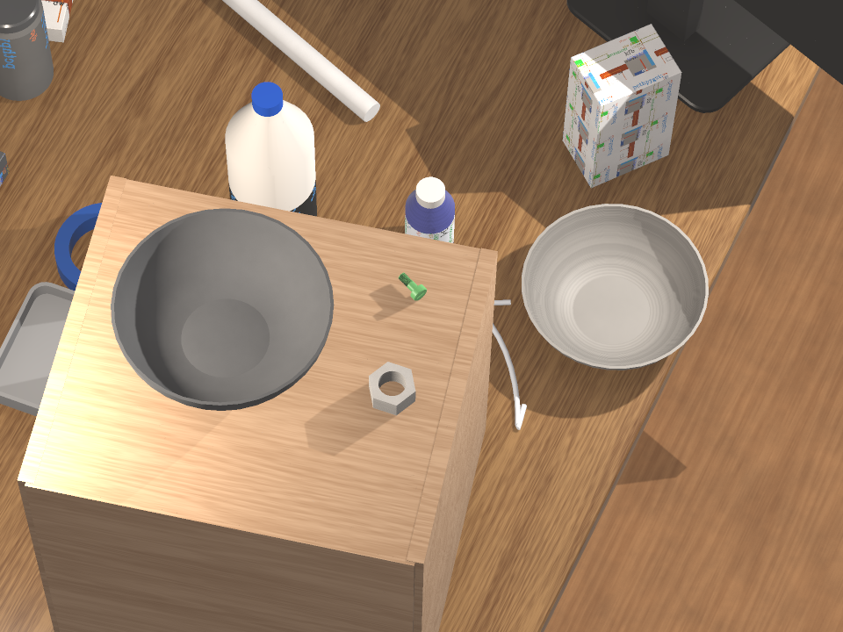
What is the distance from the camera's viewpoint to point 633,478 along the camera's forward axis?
3.94m

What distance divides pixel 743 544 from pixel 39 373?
1.06 meters

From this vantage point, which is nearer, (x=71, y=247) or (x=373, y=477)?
(x=373, y=477)

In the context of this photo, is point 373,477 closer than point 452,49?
Yes

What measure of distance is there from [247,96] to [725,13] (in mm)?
532

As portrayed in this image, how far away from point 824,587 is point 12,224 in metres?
1.17

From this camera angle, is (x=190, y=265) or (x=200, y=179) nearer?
(x=190, y=265)

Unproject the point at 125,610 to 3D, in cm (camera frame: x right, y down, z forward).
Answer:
(-28.1, 27.9, 298.2)

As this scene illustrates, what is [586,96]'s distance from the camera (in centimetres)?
323.2

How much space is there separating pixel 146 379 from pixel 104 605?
1.078 feet

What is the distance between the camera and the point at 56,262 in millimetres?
3274

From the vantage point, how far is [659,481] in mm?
3943

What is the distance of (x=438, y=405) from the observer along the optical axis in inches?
110.61

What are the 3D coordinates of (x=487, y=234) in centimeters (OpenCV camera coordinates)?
(7.0, -8.6, 332.0)

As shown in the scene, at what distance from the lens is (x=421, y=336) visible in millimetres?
2842

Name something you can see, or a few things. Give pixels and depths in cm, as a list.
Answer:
- bolt (413, 287): 285.2 cm
- bowl (222, 309): 284.8 cm

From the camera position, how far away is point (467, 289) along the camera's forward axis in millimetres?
2865

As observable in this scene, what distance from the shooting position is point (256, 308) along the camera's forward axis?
2848mm
